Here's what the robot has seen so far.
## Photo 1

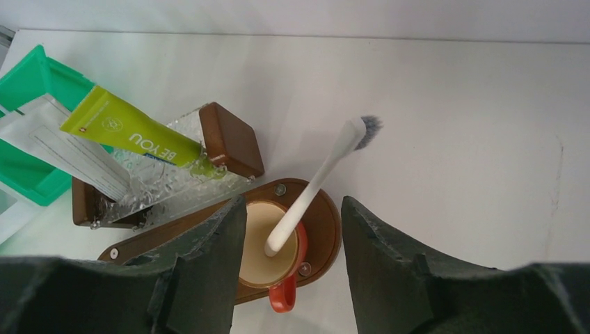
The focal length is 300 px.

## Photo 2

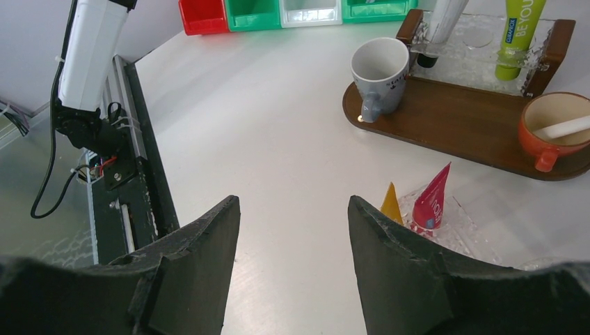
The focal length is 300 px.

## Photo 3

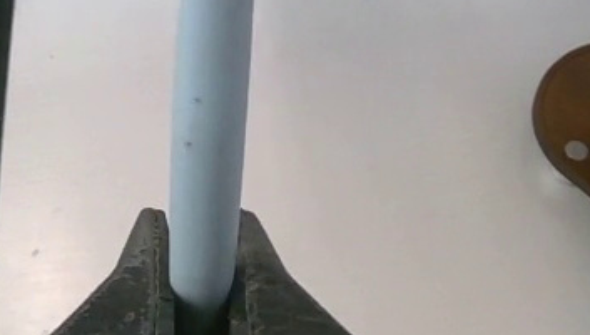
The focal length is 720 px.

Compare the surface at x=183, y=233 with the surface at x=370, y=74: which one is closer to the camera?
surface at x=183, y=233
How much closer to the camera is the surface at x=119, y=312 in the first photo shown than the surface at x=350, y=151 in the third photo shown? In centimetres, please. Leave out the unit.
38.6
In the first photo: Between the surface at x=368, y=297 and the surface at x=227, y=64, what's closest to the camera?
surface at x=368, y=297
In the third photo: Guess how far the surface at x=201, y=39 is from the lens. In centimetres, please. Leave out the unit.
8.4
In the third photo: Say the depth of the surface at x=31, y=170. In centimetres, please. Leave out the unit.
44.1
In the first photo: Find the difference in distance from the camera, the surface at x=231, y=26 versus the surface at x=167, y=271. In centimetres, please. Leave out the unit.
31.3
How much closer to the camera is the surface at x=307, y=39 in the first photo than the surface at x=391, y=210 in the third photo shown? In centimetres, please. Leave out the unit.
6.7
